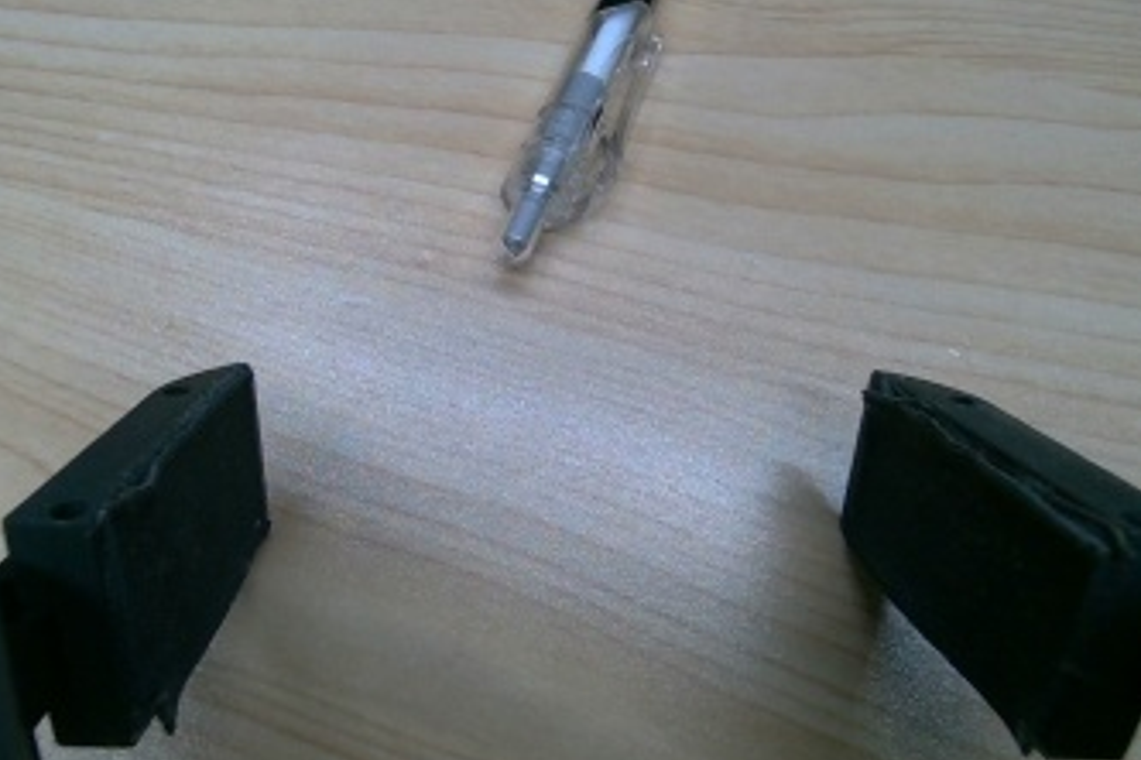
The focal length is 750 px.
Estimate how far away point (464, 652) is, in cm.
9.4
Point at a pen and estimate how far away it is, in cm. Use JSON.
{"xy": [560, 179], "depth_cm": 11.7}
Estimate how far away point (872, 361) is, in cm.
11.2
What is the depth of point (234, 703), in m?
0.091
